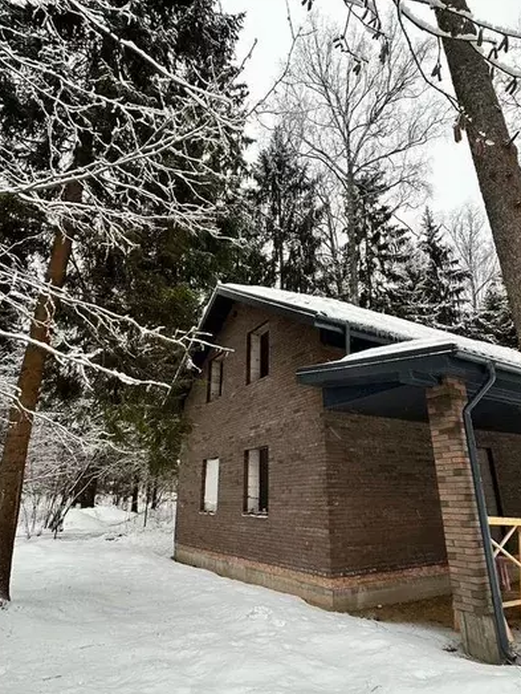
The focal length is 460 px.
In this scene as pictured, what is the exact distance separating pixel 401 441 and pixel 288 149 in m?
15.8

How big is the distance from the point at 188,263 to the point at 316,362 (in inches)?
138

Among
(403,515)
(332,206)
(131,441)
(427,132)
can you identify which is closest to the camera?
(403,515)

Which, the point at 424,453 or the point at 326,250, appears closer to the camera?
the point at 424,453

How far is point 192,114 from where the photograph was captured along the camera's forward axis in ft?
15.0

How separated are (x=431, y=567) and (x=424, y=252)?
18373 mm

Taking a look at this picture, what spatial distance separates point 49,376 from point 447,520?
6252mm

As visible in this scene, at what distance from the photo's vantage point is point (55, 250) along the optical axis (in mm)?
6929

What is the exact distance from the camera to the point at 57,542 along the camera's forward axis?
14876 mm

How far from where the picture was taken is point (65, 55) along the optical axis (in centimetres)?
366

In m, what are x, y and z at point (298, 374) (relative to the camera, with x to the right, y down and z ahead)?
(0.54, 0.39, 6.36)

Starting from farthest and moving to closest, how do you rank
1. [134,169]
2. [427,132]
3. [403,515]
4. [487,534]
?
[427,132] > [403,515] > [134,169] > [487,534]

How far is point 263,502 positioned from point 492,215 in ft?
22.0

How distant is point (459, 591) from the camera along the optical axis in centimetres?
466

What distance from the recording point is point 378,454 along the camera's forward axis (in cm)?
742

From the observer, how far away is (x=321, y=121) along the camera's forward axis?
617 inches

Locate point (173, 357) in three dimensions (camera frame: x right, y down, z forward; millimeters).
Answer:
(-1767, 219, 9469)

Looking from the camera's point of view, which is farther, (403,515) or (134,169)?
(403,515)

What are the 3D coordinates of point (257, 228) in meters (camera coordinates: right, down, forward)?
(-0.08, -4.68, 18.28)

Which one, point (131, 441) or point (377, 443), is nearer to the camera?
point (377, 443)

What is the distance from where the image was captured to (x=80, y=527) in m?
18.8

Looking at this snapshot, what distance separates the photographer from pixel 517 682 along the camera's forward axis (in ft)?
10.5

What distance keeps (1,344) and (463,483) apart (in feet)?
22.2
